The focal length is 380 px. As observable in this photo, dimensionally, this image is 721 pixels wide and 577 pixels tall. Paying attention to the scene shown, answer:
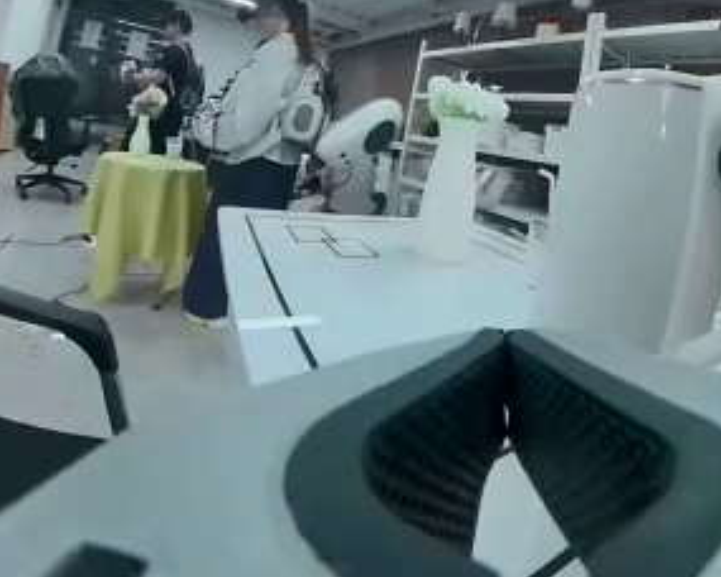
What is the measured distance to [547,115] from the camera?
2.626 m

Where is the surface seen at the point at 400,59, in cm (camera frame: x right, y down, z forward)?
(37.9, -297.9, 451.1)

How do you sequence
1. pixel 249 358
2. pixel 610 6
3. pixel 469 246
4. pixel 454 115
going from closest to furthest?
pixel 249 358, pixel 454 115, pixel 469 246, pixel 610 6

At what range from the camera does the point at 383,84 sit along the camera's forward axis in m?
4.876

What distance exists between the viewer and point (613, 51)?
1847 millimetres

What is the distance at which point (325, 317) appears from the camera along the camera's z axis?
17.20 inches

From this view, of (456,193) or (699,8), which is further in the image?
(699,8)

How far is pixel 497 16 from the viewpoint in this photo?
234.4 cm

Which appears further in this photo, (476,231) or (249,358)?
(476,231)

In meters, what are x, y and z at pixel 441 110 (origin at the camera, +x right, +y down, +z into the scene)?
(0.121, -0.288, 0.576)

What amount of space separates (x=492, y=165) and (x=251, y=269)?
2.703 metres

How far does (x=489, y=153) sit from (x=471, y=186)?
2.280 m

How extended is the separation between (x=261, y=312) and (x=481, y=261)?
1.315 feet

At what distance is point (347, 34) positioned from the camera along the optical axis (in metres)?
5.268

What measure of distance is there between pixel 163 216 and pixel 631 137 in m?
2.121

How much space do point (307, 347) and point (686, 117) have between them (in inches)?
13.95

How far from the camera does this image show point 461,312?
18.61 inches

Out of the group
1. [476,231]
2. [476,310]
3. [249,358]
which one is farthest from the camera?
[476,231]

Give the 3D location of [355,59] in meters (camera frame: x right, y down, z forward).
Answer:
(-0.283, -3.542, 5.512)

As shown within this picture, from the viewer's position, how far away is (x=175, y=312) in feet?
6.997

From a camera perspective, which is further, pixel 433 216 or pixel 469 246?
pixel 469 246

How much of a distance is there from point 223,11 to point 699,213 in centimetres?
641.6

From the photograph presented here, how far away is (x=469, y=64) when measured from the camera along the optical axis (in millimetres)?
3062
